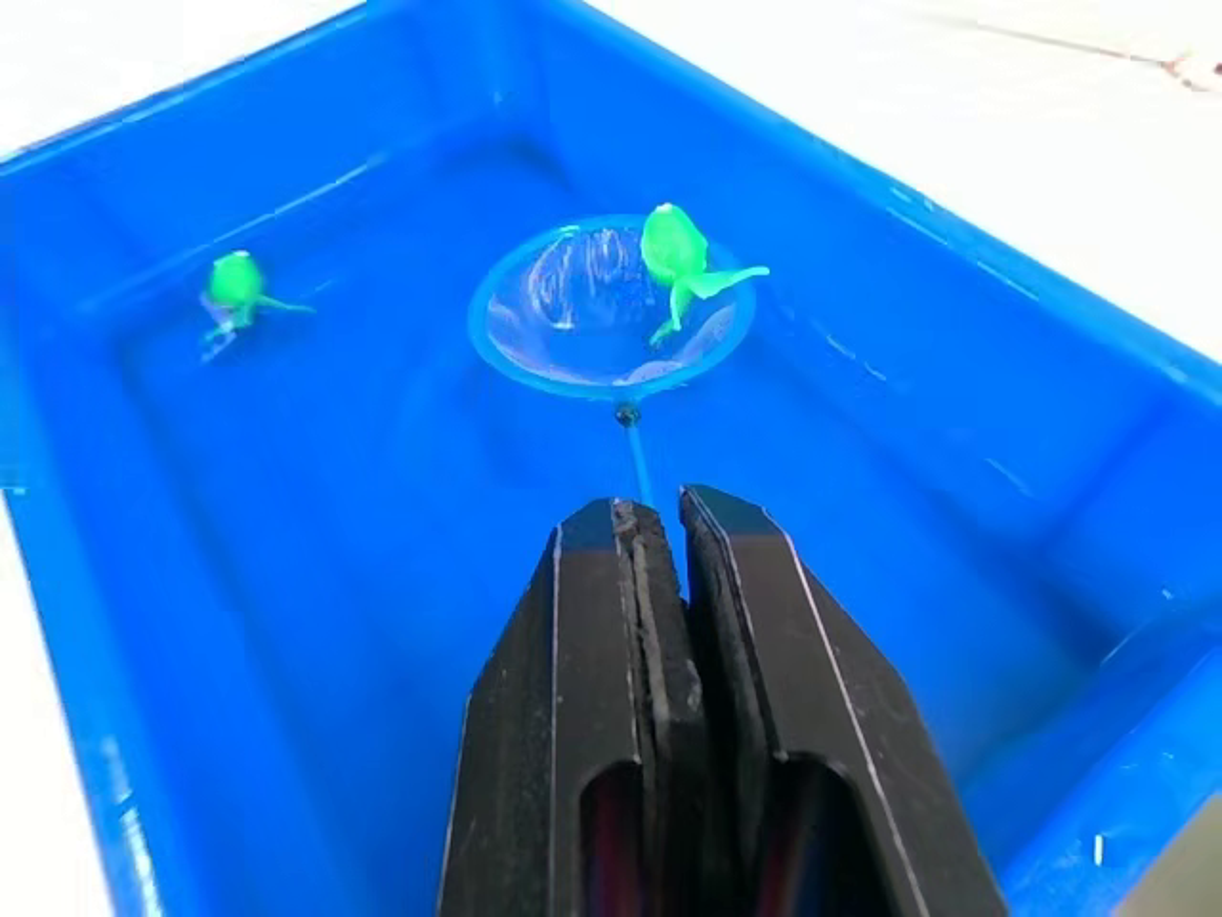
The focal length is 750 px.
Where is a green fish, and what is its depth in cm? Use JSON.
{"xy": [669, 247], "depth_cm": 17.3}
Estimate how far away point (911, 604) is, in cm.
17.2
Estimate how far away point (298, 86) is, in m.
0.245
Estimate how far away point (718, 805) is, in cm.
6.4
